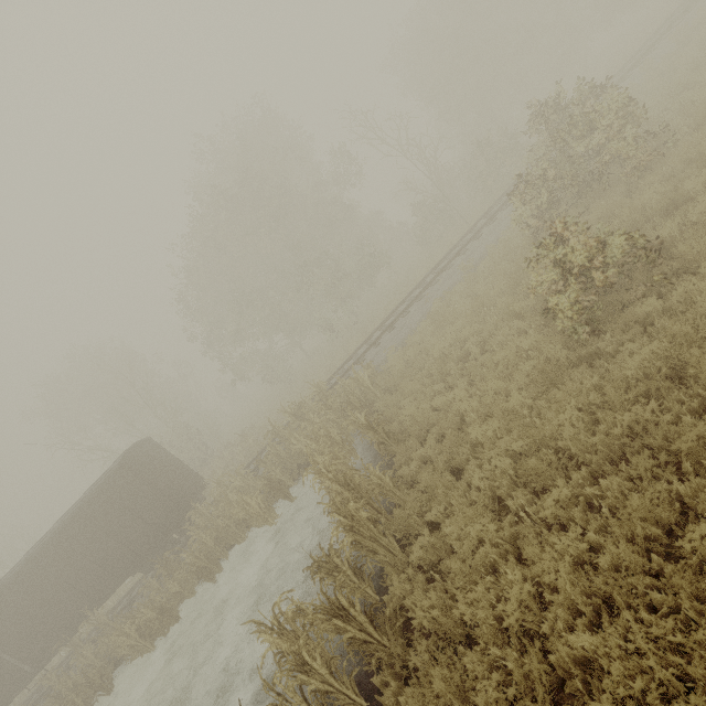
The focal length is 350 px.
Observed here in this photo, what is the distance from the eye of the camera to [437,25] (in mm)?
28688

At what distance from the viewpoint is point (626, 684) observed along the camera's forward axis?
10.8 ft

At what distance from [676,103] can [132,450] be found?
81.0 feet

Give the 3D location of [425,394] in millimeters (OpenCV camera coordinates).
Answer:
(2093, 1198, 10227)

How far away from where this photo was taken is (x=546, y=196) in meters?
11.2

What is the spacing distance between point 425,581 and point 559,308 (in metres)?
5.59

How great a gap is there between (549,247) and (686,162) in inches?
203

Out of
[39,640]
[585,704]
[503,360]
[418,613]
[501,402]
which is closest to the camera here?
[585,704]

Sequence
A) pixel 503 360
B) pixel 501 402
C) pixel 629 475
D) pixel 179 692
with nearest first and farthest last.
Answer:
pixel 629 475, pixel 501 402, pixel 503 360, pixel 179 692

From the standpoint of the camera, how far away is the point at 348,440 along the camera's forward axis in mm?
11555

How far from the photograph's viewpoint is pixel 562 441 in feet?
17.7

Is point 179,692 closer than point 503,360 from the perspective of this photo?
No

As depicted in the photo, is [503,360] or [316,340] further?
[316,340]

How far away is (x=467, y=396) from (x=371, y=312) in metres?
16.3

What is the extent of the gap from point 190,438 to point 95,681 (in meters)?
14.9

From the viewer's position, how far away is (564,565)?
464 cm

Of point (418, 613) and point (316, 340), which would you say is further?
point (316, 340)

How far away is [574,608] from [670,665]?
100 centimetres

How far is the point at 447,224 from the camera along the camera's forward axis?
25.5m

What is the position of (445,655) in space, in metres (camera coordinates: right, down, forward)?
(1.18, 3.89, 4.53)

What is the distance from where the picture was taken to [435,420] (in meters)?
9.04

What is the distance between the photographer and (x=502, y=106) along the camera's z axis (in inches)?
1254
